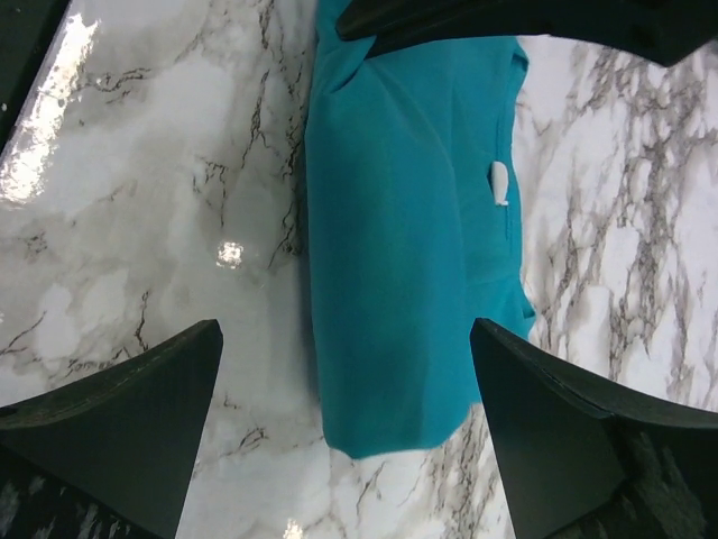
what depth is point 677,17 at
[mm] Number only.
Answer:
106
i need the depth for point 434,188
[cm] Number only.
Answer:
18.1
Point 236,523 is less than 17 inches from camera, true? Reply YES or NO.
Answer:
YES.
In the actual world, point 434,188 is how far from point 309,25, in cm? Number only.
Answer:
10.8
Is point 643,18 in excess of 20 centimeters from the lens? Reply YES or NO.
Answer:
NO.
